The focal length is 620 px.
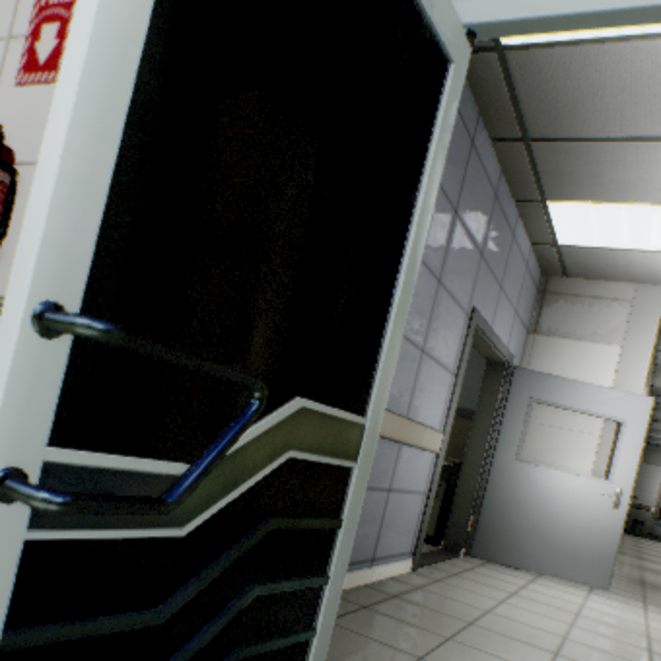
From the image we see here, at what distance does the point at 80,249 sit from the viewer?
0.84 m

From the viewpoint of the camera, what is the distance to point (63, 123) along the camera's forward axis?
0.82 metres

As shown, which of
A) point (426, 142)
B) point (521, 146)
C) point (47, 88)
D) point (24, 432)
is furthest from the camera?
point (521, 146)

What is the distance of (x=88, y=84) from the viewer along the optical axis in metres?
0.84

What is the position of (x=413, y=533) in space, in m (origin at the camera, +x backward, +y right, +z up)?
(-4.73, 0.65, -1.63)

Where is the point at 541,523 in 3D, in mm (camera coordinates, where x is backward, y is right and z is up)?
(-6195, 2165, -2027)

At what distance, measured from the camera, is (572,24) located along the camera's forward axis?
163 centimetres

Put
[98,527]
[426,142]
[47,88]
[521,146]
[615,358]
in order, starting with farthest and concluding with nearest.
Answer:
1. [615,358]
2. [521,146]
3. [47,88]
4. [426,142]
5. [98,527]

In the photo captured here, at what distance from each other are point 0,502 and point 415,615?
318 cm

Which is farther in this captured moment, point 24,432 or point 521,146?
point 521,146

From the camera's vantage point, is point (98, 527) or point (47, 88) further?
point (47, 88)

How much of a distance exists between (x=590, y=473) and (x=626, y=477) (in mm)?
447

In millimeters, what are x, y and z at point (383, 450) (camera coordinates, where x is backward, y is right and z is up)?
(-3938, 341, -799)

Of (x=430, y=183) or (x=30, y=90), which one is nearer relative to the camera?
(x=430, y=183)

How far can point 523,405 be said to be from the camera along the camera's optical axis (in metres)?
6.42

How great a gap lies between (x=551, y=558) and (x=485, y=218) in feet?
11.5

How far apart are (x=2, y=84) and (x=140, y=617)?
2.32 metres

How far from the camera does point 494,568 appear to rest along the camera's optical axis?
5957mm

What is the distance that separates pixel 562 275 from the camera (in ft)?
24.0

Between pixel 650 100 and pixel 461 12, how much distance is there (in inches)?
111

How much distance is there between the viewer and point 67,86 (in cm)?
84

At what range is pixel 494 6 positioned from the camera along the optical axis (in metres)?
1.69

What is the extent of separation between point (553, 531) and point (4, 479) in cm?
635
